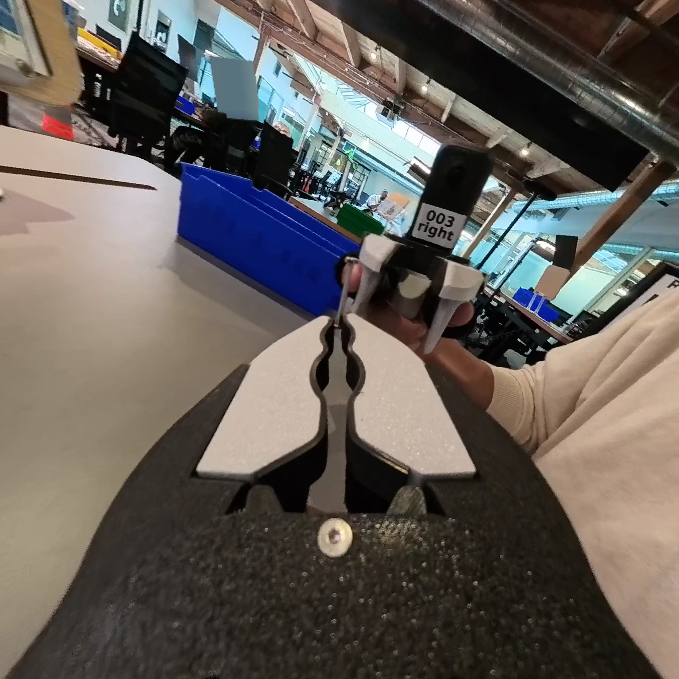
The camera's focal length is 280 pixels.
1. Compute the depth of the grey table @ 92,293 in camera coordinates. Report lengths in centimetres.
25.9 centimetres
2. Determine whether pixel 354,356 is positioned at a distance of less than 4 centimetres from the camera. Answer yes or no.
no
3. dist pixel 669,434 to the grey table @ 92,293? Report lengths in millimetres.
513 millimetres
